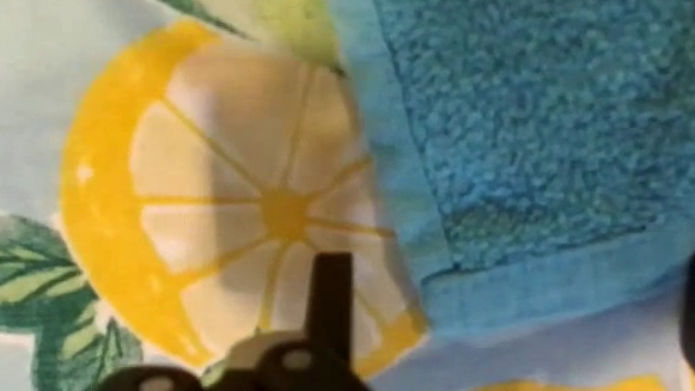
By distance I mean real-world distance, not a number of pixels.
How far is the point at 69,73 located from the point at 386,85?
2.26 inches

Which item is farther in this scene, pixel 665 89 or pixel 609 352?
pixel 609 352

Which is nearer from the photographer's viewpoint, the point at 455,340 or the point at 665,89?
the point at 665,89

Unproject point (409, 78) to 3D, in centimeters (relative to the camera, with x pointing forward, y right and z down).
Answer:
(15.1, 1.1, -2.0)

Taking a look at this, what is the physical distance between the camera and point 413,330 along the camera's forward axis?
173 millimetres

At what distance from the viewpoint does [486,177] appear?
6.23 inches

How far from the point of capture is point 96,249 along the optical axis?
17.2cm

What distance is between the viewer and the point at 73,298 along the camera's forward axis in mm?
177

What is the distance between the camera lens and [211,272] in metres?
0.17

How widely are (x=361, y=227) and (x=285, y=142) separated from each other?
0.02 meters

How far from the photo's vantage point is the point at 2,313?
0.18 meters

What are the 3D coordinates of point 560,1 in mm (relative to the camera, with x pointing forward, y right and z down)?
(146, 36, -32)

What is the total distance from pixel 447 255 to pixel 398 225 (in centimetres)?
1.1

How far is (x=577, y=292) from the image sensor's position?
165 millimetres

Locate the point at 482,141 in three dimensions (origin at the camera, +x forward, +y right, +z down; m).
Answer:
(0.156, 0.024, -0.010)

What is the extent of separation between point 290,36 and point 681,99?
0.07 m

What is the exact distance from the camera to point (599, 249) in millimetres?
161

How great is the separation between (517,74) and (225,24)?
51mm

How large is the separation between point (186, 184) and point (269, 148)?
0.02m

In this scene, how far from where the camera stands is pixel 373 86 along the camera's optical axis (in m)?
0.15
